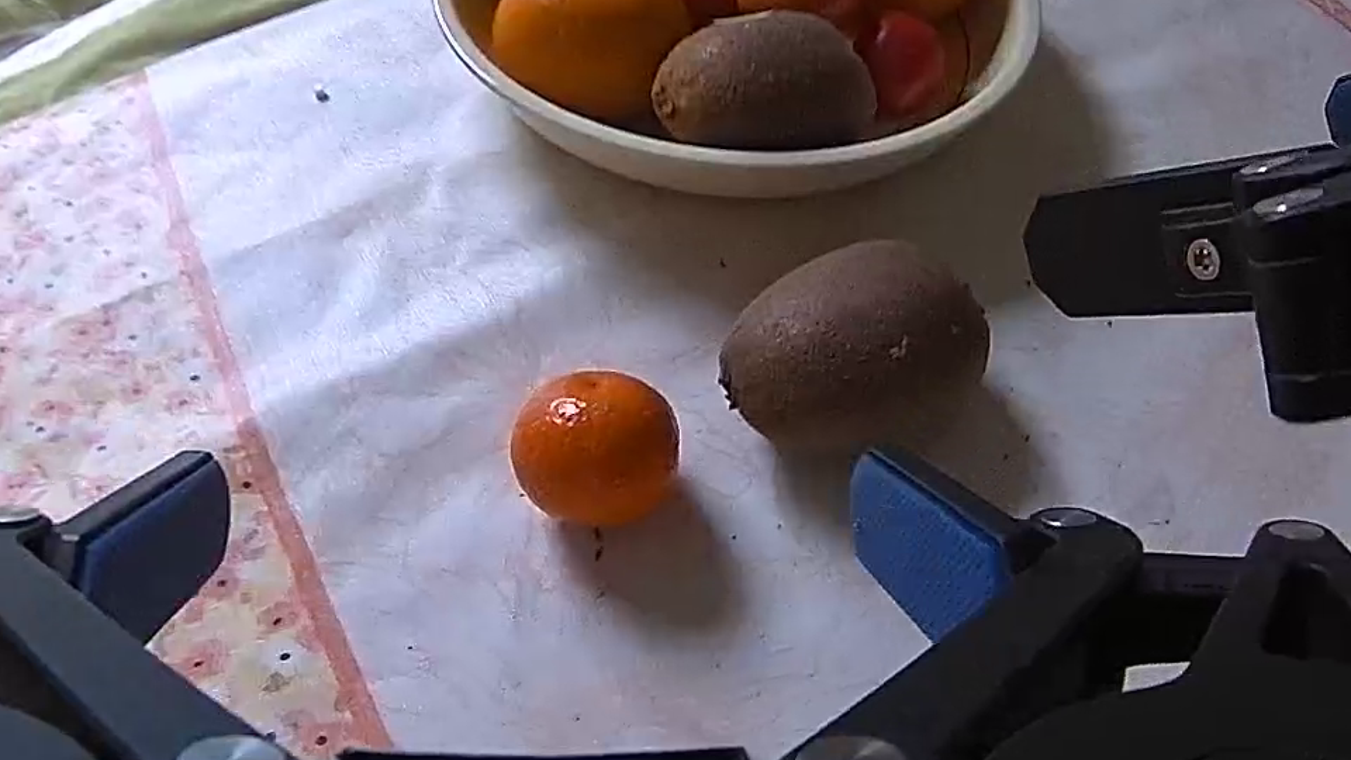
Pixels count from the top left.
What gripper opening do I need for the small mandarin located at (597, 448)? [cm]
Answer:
roughly 3.8 centimeters
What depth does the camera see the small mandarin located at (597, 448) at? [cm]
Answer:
roughly 22.1 centimeters
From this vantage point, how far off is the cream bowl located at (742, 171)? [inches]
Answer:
roughly 10.5 inches
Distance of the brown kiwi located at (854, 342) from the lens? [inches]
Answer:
roughly 8.9 inches
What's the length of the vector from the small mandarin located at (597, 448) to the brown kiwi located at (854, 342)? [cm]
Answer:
roughly 6.2 centimeters
